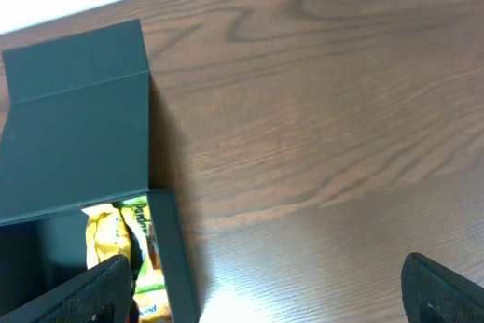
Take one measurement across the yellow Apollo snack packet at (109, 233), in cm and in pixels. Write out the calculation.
Real size ≈ 5.0 cm
Endpoints: (86, 237), (127, 231)
Apparent size = sqrt((127 - 86)^2 + (237 - 231)^2) = 41 px
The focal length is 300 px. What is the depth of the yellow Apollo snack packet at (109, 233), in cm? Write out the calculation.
Depth = focal length * real size / apparent size = 300 * 5.0 / 41 = 36.6 cm
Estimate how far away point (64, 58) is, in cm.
42.1
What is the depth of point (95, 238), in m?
0.37
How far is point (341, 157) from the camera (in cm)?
40.6
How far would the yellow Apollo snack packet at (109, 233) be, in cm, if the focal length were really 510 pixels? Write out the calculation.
Depth = focal length * real size / apparent size = 510 * 5.0 / 41 = 62.2 cm
